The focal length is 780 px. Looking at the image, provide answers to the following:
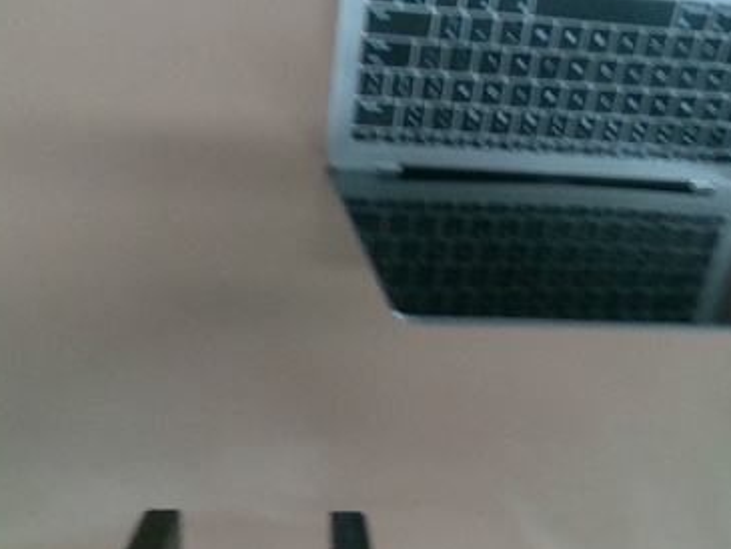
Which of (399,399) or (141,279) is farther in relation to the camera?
(399,399)

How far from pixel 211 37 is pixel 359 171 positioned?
12.3cm

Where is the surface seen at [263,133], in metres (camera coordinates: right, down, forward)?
(-0.063, -0.087, 0.473)

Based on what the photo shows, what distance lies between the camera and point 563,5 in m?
0.47

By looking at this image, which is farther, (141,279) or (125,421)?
(125,421)

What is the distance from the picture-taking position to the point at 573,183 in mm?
525

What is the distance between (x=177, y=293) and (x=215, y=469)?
0.486 feet

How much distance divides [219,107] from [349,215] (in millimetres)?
115

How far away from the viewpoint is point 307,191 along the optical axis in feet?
1.62

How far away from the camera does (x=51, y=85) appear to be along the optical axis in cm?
43.5

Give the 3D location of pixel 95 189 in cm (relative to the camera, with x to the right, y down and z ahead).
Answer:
(-16.7, -5.3, 46.6)

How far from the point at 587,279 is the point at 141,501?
377 mm

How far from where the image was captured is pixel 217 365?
53.5cm

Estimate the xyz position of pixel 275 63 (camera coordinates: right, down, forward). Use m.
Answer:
(-0.054, -0.126, 0.456)

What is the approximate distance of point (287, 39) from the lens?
452mm

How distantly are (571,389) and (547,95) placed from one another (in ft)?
0.76

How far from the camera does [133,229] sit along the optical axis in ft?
1.58

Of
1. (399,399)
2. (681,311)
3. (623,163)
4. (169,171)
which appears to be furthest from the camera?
(399,399)

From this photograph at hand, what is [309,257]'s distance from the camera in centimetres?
51.5

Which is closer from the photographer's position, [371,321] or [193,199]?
[193,199]

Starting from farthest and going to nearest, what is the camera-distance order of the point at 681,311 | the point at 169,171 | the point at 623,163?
the point at 623,163 > the point at 169,171 > the point at 681,311

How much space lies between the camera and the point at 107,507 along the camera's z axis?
22.37 inches

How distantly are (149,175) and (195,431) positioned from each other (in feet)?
0.64
